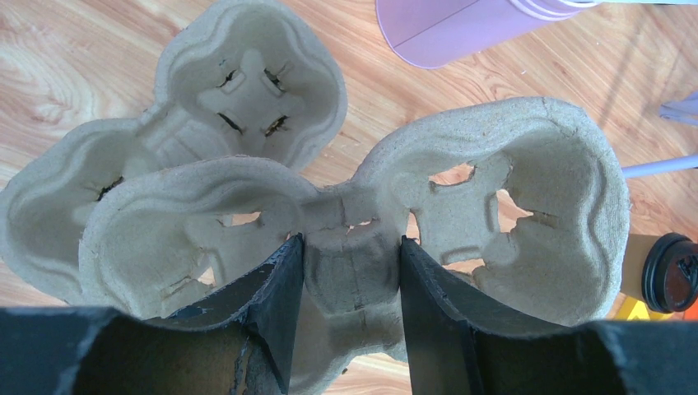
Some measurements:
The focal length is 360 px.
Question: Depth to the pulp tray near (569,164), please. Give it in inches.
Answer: I'd estimate 5.3in.

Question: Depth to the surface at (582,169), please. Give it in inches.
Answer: I'd estimate 5.2in.

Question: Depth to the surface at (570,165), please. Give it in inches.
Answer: I'd estimate 5.3in.

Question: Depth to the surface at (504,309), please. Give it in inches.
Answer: I'd estimate 3.1in.

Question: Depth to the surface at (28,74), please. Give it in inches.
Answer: I'd estimate 9.2in.

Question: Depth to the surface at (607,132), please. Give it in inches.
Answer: I'd estimate 17.9in.

